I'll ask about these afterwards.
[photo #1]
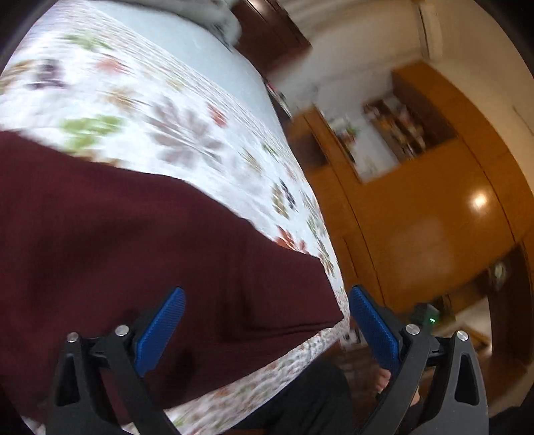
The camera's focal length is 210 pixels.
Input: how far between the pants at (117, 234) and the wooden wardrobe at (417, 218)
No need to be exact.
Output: 1.7 meters
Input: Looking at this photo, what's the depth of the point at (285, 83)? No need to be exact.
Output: 1.7 meters
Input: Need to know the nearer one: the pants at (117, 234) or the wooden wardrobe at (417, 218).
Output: The pants
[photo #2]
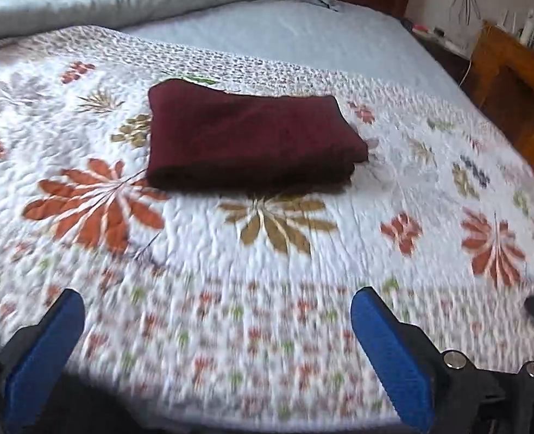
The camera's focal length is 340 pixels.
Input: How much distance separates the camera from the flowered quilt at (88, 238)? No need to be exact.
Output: 0.3 meters
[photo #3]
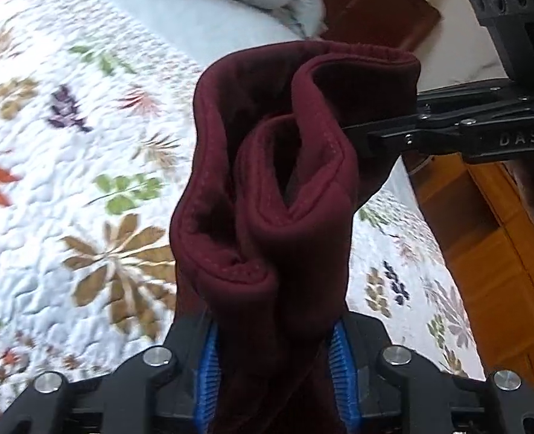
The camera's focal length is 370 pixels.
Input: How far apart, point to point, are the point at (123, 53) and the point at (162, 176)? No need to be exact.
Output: 0.3 meters
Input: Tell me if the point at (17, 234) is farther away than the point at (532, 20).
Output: Yes
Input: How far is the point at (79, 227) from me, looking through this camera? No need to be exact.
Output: 0.3 meters
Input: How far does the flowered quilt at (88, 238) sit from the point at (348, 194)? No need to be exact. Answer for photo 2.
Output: 0.3 meters
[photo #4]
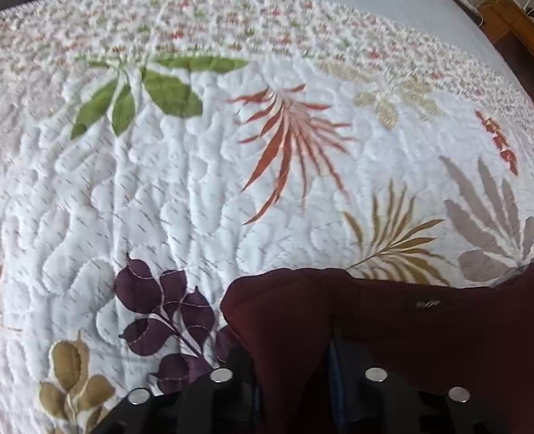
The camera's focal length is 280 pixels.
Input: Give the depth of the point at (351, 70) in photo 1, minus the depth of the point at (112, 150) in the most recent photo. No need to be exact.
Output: 1.5 meters
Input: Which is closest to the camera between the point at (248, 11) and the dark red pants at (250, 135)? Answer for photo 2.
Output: The dark red pants at (250, 135)
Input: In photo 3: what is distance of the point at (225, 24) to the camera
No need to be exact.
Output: 0.9 meters
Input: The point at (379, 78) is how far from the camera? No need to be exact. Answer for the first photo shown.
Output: 1.7 meters
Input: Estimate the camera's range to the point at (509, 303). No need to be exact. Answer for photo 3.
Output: 1.4 meters
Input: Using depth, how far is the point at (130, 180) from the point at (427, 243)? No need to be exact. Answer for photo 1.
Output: 1.7 meters
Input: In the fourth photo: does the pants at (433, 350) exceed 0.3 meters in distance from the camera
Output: No
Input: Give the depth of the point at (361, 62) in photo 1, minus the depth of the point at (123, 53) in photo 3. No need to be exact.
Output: 1.0 meters
